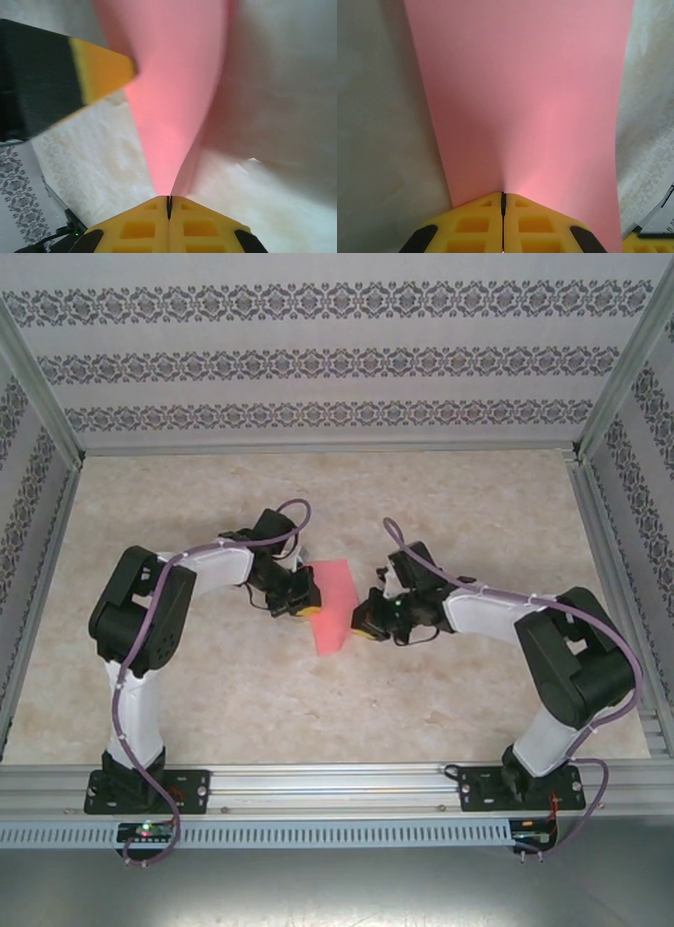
how far pixel (504, 166) from the paper near (521, 100)
1.1 inches

Of the two, pixel (672, 70) and the paper near (521, 100), which is closest to the camera?
The paper near (521, 100)

In this picture, how far from the camera is pixel (504, 166)?
3.4 inches

Give an estimate of the distance between pixel (480, 63) and pixel (557, 83).
1.5 inches

What's the distance to pixel (558, 73) from the camera position?
3.2 inches

Determine whether pixel (480, 63) is positioned at a distance of less than 6 inches from the camera.
Yes

